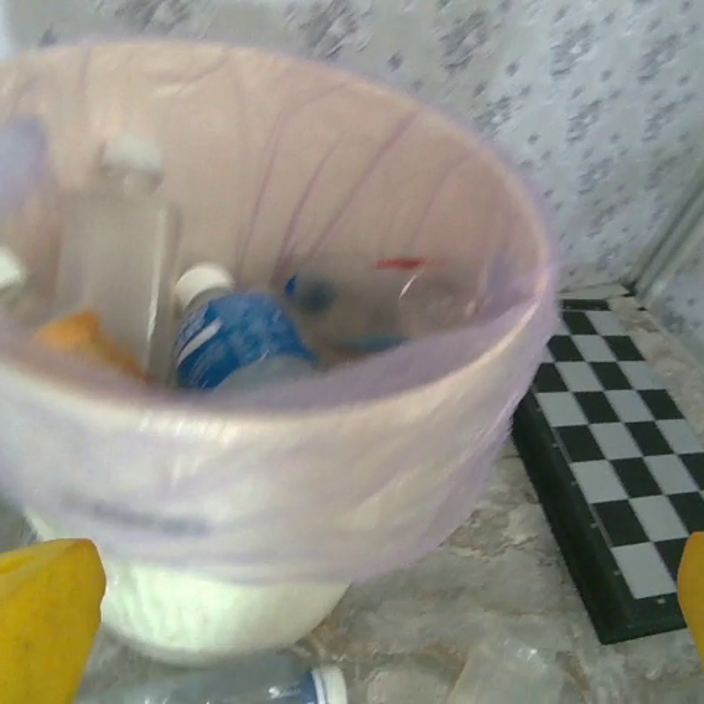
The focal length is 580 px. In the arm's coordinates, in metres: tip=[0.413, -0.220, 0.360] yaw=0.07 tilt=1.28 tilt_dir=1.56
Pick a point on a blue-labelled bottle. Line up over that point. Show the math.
Blue-labelled bottle: at (241, 341)
Spot straight below the gripper: below the image
Error right in the image: about -0.044 m
Error up in the image: about 0.152 m
Image right, in the arm's axes = (cos(yaw), sin(yaw)) = (cos(0.07), sin(0.07)) = (0.998, 0.070)
Image up, in the arm's axes = (-sin(yaw), cos(yaw)) = (-0.070, 0.998)
Move = error right * image right + error up * image up = -0.044 * (0.998, 0.070) + 0.152 * (-0.070, 0.998) = (-0.055, 0.149) m
Goal = tip + move = (0.413, -0.220) + (-0.055, 0.149) = (0.358, -0.071) m
Distance to move = sqrt((-0.055)^2 + 0.149^2) = 0.159 m
Lined up before the move (within 0.02 m)? 0.159 >= 0.02, so no
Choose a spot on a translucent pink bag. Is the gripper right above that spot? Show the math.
Translucent pink bag: at (335, 475)
Spot straight below the gripper: below the image
Error right in the image: about -0.002 m
Error up in the image: about 0.061 m
Image right, in the arm's axes = (cos(yaw), sin(yaw)) = (cos(0.07), sin(0.07)) = (0.998, 0.070)
Image up, in the arm's axes = (-sin(yaw), cos(yaw)) = (-0.070, 0.998)
Move = error right * image right + error up * image up = -0.002 * (0.998, 0.070) + 0.061 * (-0.070, 0.998) = (-0.006, 0.061) m
Goal = tip + move = (0.413, -0.220) + (-0.006, 0.061) = (0.407, -0.159) m
Distance to move = sqrt((-0.006)^2 + 0.061^2) = 0.061 m
Lined up (within 0.02 m)? 0.061 >= 0.02, so no
